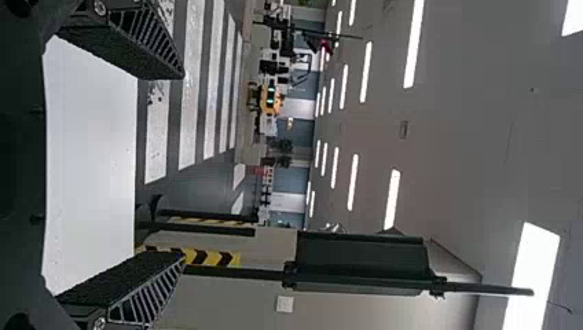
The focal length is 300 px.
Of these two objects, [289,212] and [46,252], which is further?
[289,212]

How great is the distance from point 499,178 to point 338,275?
159.5 centimetres

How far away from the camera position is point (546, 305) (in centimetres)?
177.4

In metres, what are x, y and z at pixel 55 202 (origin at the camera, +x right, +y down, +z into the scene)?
(-0.323, 0.053, 0.397)

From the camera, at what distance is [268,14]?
648.9 cm

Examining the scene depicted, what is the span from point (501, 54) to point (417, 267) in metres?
1.92

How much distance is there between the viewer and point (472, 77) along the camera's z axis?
2716mm

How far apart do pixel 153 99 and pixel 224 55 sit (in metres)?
2.57

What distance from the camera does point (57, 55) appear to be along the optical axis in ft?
1.23

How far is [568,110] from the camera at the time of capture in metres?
1.76

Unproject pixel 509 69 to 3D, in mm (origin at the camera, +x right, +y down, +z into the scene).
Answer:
(1635, -724, 2270)

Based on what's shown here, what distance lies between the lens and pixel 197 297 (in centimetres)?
227.7

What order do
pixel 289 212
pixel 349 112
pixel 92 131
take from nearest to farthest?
pixel 92 131 < pixel 349 112 < pixel 289 212

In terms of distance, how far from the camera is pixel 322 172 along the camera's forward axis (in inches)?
405.97

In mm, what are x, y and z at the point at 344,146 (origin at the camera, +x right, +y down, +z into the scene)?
(1276, -457, 7923)

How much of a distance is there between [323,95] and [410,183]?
733.1 cm

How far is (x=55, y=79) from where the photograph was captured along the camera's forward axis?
0.38 metres

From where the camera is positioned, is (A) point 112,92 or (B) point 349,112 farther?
(B) point 349,112

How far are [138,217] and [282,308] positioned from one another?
1.28 metres

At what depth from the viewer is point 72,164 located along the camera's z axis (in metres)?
0.42

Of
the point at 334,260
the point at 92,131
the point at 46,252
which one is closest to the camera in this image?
the point at 46,252

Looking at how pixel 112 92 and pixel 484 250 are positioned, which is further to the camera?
pixel 484 250

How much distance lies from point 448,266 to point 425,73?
232.7 cm
